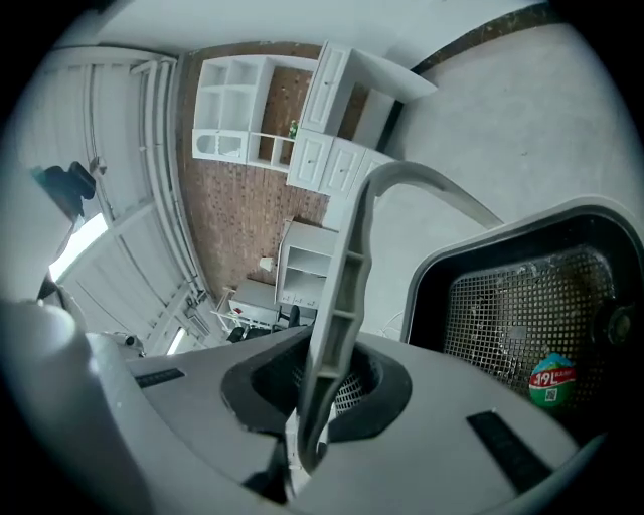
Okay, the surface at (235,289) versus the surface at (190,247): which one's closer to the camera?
The surface at (190,247).

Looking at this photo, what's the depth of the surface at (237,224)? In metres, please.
1.98m.

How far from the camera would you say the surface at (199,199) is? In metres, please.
1.72m.

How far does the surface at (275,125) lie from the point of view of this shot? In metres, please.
1.20m.

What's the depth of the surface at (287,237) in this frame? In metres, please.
1.53m.

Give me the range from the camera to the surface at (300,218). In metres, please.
1.89m.

